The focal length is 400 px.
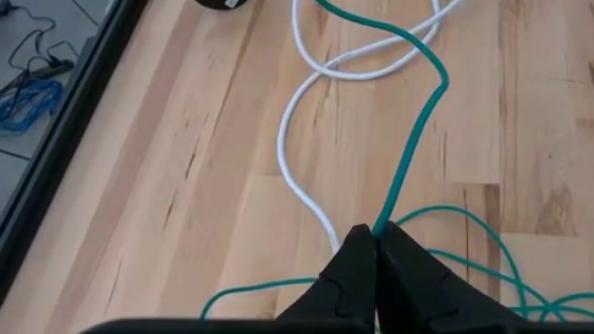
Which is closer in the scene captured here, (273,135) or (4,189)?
(273,135)

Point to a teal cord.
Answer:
[386,214]

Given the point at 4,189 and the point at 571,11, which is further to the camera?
the point at 4,189

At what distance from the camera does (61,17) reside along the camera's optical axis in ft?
6.58

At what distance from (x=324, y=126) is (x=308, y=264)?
0.10 metres

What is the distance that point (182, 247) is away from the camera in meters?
0.29

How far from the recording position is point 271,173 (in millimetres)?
295

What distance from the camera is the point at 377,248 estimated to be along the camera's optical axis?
0.286ft

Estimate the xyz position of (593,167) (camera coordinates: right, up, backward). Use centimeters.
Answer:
(17.7, 0.0, -21.8)

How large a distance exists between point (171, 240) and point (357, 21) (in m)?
0.23

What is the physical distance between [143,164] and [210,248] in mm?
107

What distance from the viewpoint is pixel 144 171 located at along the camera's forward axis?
1.113ft

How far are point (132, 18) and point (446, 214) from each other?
0.38 meters

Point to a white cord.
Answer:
(282, 138)

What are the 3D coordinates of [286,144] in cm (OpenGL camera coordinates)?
(-0.7, 1.6, -30.2)

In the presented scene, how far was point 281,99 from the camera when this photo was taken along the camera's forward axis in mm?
324

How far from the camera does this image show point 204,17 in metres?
0.41

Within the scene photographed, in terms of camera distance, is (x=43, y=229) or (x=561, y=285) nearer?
(x=561, y=285)

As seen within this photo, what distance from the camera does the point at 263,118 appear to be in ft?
1.06
